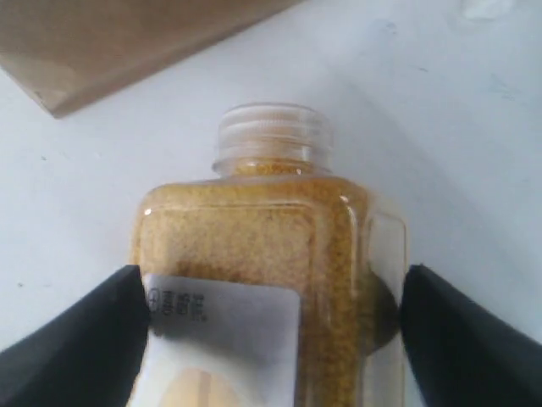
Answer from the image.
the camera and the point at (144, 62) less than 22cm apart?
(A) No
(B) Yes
(B)

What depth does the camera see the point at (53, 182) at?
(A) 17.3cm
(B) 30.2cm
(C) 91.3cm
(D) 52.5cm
(A)

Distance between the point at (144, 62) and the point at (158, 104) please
2.0cm

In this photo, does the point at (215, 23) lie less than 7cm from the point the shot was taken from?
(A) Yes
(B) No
(B)

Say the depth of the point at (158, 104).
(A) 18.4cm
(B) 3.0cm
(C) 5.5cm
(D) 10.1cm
(A)

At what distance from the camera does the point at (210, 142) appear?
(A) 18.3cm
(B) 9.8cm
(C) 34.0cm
(A)

